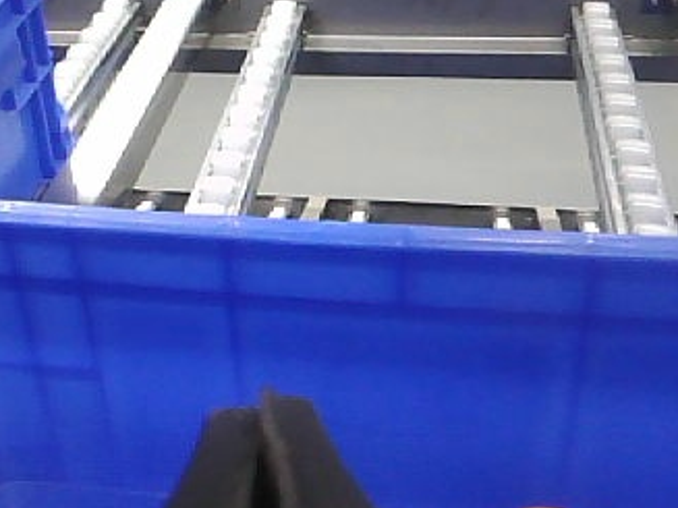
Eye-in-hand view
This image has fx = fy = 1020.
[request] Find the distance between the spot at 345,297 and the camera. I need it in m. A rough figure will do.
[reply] 0.41 meters
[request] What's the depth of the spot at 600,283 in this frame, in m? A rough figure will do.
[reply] 0.40 meters
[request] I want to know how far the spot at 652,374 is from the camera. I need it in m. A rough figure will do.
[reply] 0.42 meters
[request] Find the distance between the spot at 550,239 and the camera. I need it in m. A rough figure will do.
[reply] 0.40 meters
